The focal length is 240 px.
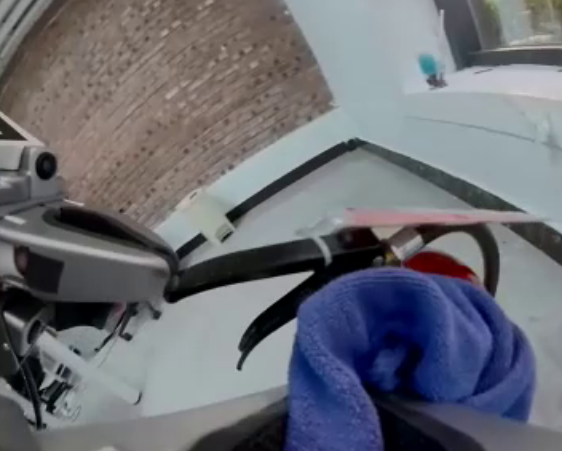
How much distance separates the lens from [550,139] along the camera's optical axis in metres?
0.272

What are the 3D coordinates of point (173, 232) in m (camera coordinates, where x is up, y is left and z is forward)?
(-0.046, 0.953, 2.156)

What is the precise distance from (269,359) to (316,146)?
5.385 feet

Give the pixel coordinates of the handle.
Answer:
(262, 264)

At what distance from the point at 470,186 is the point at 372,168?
30.38 inches

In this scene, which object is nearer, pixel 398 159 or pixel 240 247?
pixel 398 159

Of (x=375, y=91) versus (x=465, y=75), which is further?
(x=375, y=91)

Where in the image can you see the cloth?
[391,352]

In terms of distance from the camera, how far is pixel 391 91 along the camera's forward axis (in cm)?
86.3

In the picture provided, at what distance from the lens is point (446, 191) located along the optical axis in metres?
0.802

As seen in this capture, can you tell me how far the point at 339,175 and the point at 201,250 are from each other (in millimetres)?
1258

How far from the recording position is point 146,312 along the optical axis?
177.3cm

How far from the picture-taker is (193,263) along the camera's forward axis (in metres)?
1.915

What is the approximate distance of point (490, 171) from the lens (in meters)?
0.495

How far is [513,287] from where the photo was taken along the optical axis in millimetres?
378

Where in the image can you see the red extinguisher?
(449, 267)

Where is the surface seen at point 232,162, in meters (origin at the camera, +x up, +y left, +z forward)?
(0.504, 0.395, 1.989)

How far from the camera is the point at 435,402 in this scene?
0.195 ft

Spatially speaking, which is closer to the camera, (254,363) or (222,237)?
(254,363)

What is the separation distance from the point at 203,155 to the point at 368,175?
1.295 m
